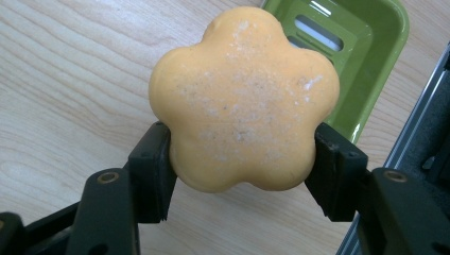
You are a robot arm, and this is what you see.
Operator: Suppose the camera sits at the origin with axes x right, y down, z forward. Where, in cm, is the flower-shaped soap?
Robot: (0.6, -1.1, 7.1)
